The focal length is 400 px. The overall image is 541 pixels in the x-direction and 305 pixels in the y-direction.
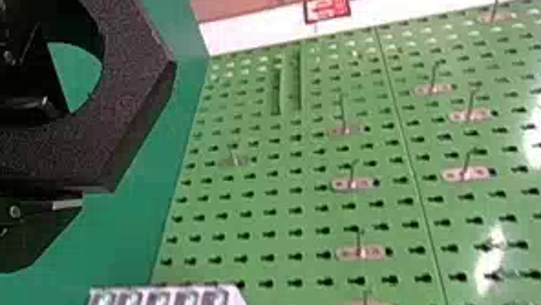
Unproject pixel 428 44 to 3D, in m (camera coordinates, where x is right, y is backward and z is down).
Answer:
(0.400, -1.037, -0.275)

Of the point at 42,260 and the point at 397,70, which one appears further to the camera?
the point at 397,70

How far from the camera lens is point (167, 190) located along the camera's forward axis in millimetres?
835

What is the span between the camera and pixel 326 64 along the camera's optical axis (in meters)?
1.077

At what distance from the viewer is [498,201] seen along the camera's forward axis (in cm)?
69.0

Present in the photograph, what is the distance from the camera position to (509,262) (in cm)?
61.7

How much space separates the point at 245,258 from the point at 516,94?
0.649 m

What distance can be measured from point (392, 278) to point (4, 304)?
0.541m

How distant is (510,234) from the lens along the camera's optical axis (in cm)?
64.7

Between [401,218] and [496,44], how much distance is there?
55.6cm

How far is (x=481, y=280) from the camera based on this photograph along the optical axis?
607mm

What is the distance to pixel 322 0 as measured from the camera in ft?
5.208

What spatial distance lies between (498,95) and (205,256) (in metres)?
0.687

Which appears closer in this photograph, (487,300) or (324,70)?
(487,300)

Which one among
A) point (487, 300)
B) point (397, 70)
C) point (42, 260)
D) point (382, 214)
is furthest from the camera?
point (397, 70)

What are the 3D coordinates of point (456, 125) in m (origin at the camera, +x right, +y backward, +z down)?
(0.374, -0.829, -0.056)

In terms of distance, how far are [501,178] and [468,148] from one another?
0.278 feet

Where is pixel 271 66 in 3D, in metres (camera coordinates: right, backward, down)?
(0.000, -1.128, -0.244)

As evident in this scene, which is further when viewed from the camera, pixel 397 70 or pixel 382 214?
pixel 397 70

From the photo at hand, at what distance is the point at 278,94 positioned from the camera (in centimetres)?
103.7

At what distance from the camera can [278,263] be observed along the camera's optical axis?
692 mm

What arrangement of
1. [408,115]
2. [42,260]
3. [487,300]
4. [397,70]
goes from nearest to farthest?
[42,260] → [487,300] → [408,115] → [397,70]

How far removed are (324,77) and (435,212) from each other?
471mm
